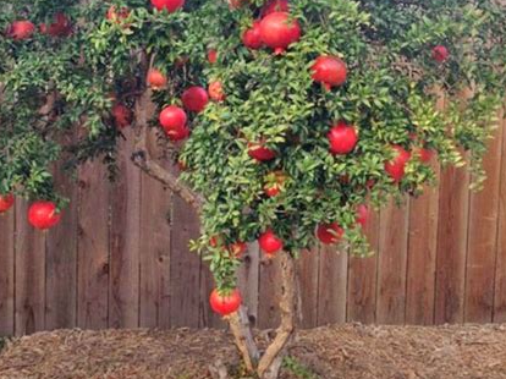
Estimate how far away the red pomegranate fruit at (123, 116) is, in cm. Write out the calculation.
Edges: (120, 103), (120, 128)
Physical span ≈ 8.0 cm
Span in the image = 128 − 103 = 25 px
Focal length ≈ 690 px
Distance from the camera = focal length × physical span ÷ span in the image = 690 × 8.0 ÷ 25 = 220.8 cm
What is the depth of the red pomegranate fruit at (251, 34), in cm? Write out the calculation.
Edges: (256, 19), (256, 49)
Physical span ≈ 7.4 cm
Span in the image = 49 − 19 = 30 px
Distance from the camera = focal length × physical span ÷ span in the image = 690 × 7.4 ÷ 30 = 170.2 cm
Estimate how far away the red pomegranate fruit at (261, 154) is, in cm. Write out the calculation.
Edges: (248, 151), (275, 154)
Physical span ≈ 6.6 cm
Span in the image = √((275 − 248)² + (154 − 151)²) = 27 px
Distance from the camera = focal length × physical span ÷ span in the image = 690 × 6.6 ÷ 27 = 168.7 cm
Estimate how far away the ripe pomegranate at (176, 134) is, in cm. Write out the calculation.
Edges: (167, 137), (189, 130)
Physical span ≈ 6.9 cm
Span in the image = √((189 − 167)² + (137 − 130)²) = 23 px
Distance from the camera = focal length × physical span ÷ span in the image = 690 × 6.9 ÷ 23 = 207.0 cm
